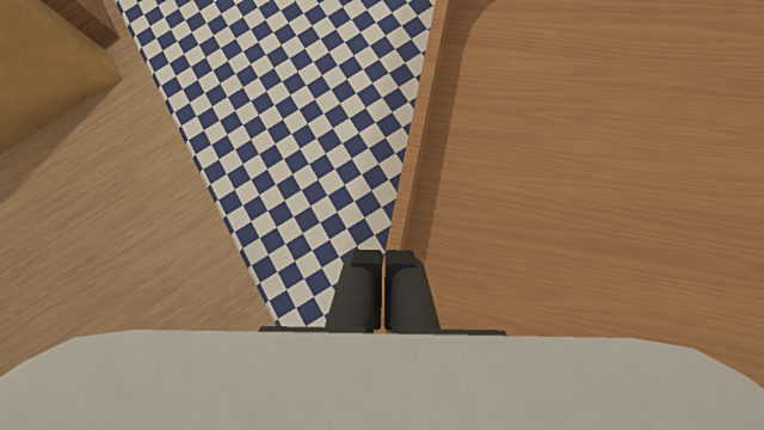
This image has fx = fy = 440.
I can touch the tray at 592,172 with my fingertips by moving 10.1 centimetres right, 2.9 centimetres up and 7.4 centimetres forward.
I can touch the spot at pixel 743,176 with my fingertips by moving 16.6 centimetres right, 2.8 centimetres up and 6.3 centimetres forward.
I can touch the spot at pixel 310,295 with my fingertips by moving 3.7 centimetres left, 3.4 centimetres down and 7.0 centimetres forward.
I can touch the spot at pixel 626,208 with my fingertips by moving 11.4 centimetres right, 1.3 centimetres up and 6.4 centimetres forward.
